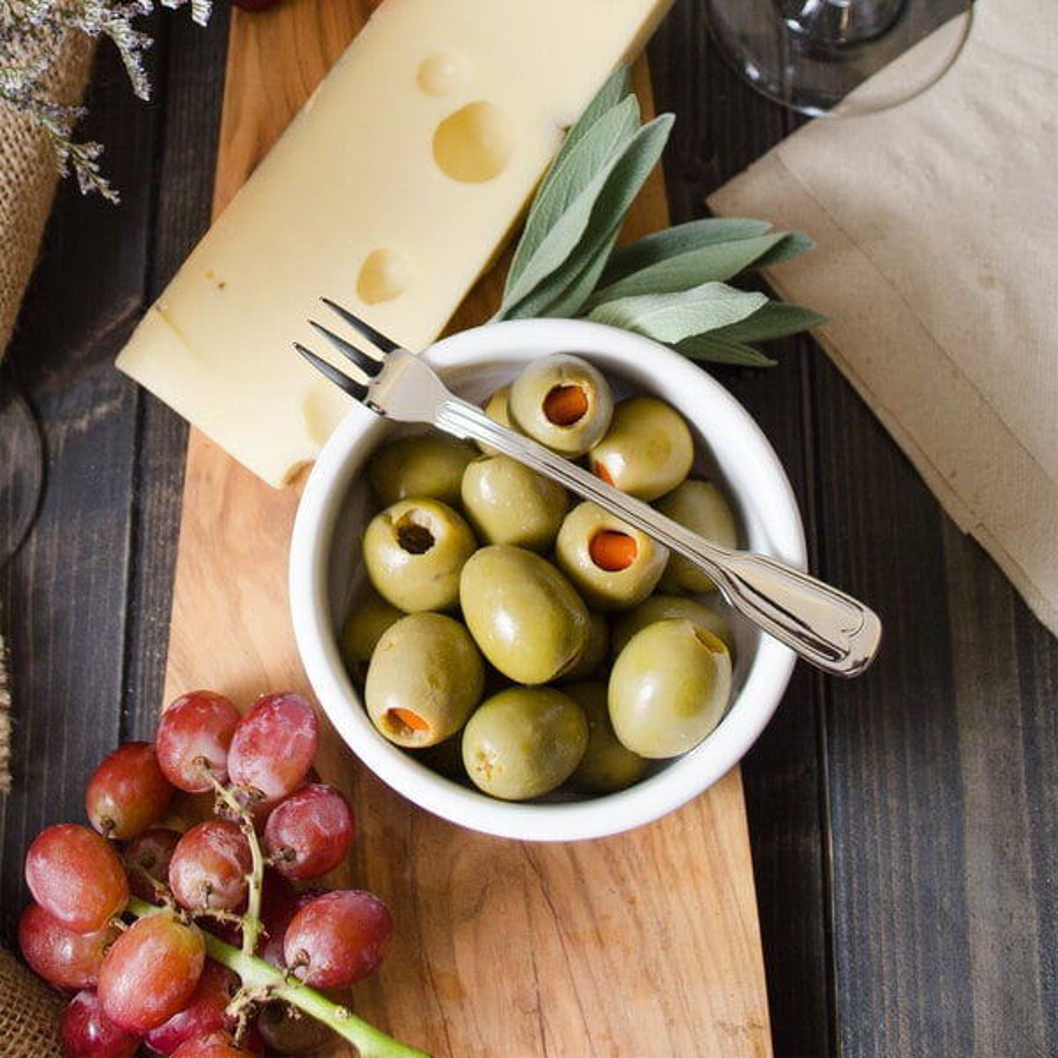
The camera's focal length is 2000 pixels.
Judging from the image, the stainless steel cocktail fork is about 13.9 centimetres long.
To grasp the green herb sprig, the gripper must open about 6.7 centimetres.
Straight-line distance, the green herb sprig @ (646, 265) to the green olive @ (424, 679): 12.5 centimetres.
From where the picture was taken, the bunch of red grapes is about 43.3 centimetres away.
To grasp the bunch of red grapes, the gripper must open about 8.9 centimetres.
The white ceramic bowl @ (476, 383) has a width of 11.3 centimetres.
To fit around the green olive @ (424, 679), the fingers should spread 2.4 centimetres.
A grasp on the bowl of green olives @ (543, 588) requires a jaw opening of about 11.3 centimetres.
